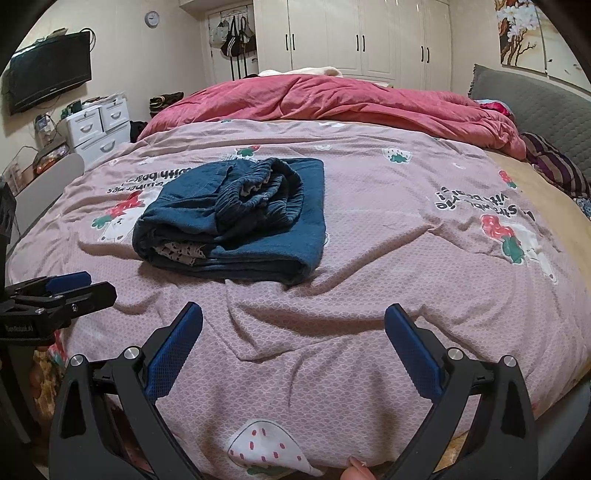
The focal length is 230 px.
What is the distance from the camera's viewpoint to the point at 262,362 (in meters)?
0.13

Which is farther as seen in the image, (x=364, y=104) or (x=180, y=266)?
(x=364, y=104)

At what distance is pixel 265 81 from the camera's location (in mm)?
740

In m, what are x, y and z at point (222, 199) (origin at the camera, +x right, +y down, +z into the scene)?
(-0.062, -0.038, 0.188)

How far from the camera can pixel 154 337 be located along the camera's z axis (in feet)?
0.24

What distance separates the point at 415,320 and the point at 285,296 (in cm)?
10.0

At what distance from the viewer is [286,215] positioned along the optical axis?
8.38 inches

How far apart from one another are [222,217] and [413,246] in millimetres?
183

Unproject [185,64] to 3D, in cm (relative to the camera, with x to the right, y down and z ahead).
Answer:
(-141.3, -232.6, 200.8)

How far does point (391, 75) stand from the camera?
75.72 inches

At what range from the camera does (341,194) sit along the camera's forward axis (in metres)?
0.30

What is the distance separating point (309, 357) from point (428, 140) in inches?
23.26

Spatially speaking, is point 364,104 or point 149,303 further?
point 364,104

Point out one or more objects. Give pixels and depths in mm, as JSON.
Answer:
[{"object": "red quilt", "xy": [332, 100], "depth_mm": 705}, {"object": "pants", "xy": [236, 218], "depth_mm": 192}]

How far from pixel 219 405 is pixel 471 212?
351 mm

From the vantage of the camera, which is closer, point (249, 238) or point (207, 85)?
point (249, 238)

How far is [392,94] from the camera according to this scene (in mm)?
719

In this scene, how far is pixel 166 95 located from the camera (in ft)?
5.48
